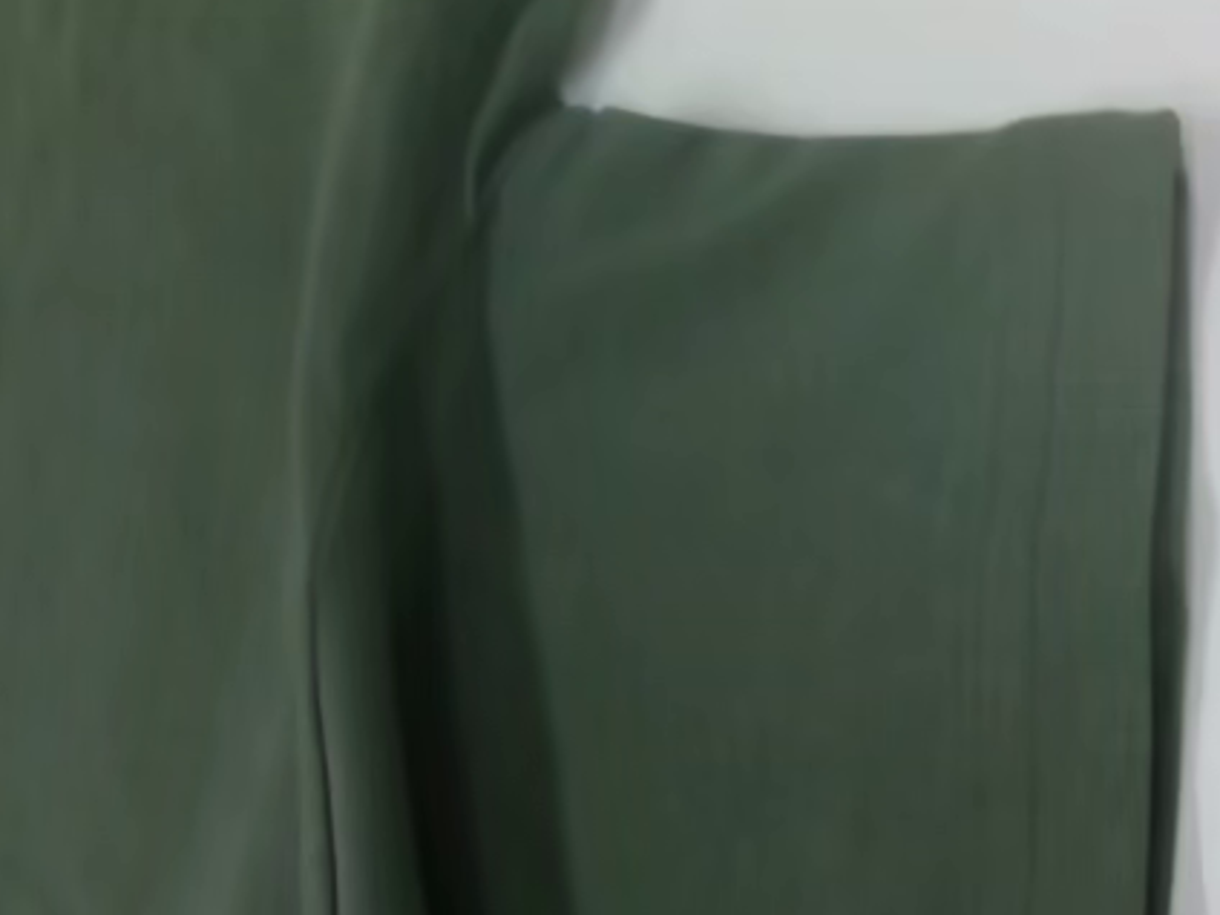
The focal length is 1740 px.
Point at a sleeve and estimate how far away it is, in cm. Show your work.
Position in the image: (807, 625)
Edges: (441, 724), (1172, 732)
Size in the image = √((1172 - 441)² + (732 - 724)²) = 731 px
True size ≈ 9.8 cm
Depth = focal length · true size / size in the image = 1740 · 9.8 / 731 = 23.3 cm
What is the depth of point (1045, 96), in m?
0.231
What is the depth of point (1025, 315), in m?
0.224
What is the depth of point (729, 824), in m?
0.230
